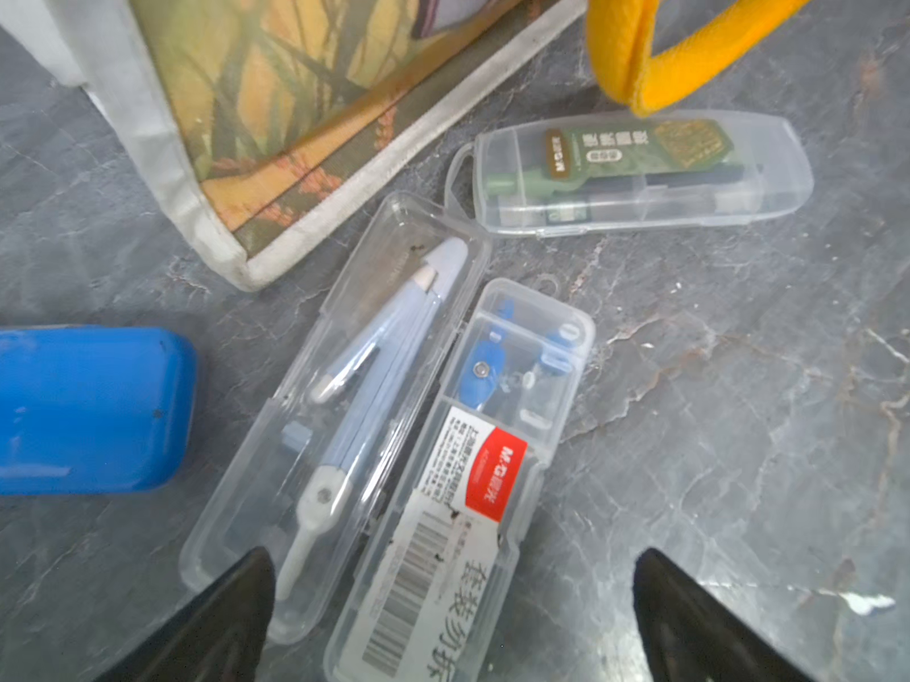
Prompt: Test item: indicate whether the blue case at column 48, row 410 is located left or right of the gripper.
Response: left

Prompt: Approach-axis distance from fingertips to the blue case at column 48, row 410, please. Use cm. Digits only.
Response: 3.7

